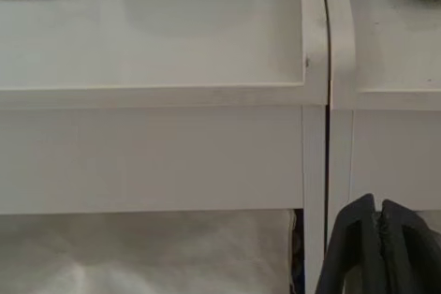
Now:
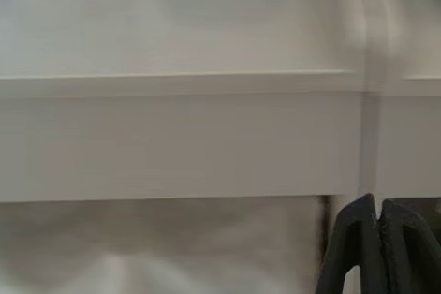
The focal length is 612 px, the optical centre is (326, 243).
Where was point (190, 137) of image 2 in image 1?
[145, 149]
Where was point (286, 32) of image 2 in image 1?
[244, 42]
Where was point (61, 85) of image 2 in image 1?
[8, 96]
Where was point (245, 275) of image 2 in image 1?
[216, 286]
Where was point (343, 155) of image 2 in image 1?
[303, 168]
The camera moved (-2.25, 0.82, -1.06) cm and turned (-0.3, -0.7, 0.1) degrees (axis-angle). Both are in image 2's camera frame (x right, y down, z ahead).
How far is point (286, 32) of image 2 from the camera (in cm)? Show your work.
In image 1: (244, 42)
Lens distortion: small
With the camera's turn undone = (244, 42) rotated by (0.3, 0.7, -0.1) degrees = (251, 39)
Parallax in x = 251 - 286 = -35 px
Pixels from centre = 251 - 326 = -75 px
Depth = (focal length * move right - pixels from centre * move ahead) / parallax = (612 * (-2.25) - (-75) * (-1.06)) / (-35) = (-1377 - 79.5) / (-35) = -1456.5 / (-35) = 41.6 cm
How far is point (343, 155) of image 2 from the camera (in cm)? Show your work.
In image 1: (303, 168)
Lens distortion: small
With the camera's turn undone = (303, 168) rotated by (0.3, 0.7, -0.1) degrees = (310, 165)
Parallax in x = 310 - 343 = -33 px
Pixels from centre = 310 - 326 = -16 px
Depth = (focal length * move right - pixels from centre * move ahead) / parallax = (612 * (-2.25) - (-16) * (-1.06)) / (-33) = (-1377 - 16.96) / (-33) = -1393.96 / (-33) = 42.2 cm
